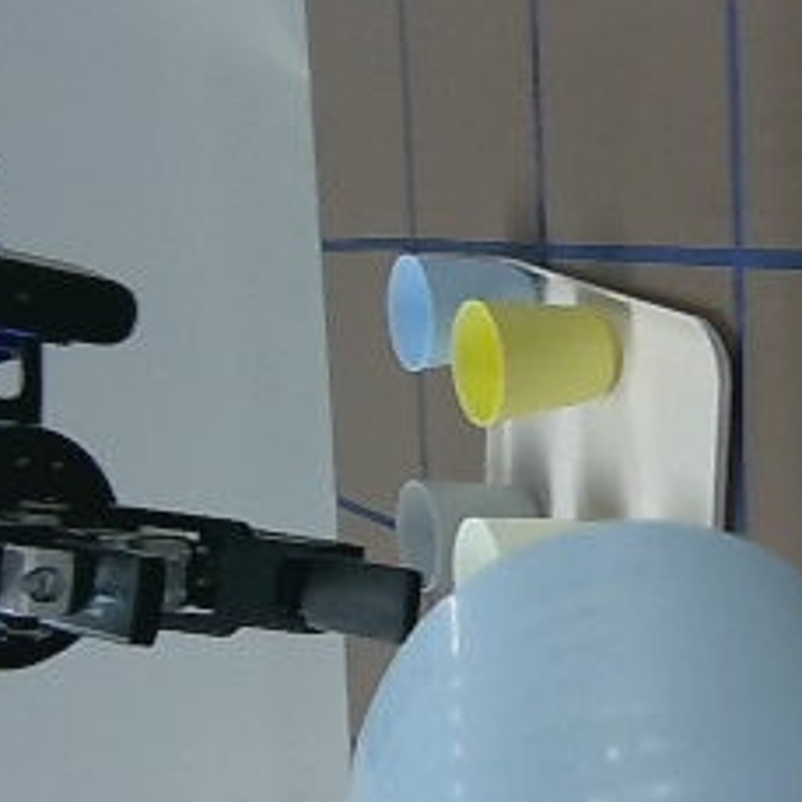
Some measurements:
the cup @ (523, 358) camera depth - 97.5 centimeters
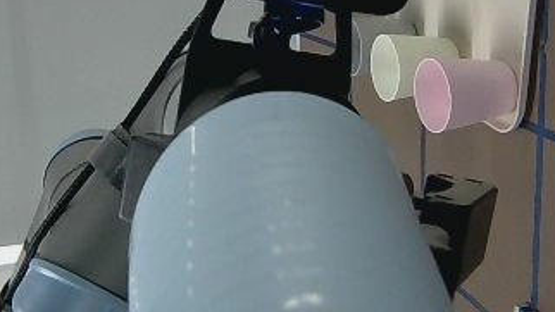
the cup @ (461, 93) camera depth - 78.9 centimeters
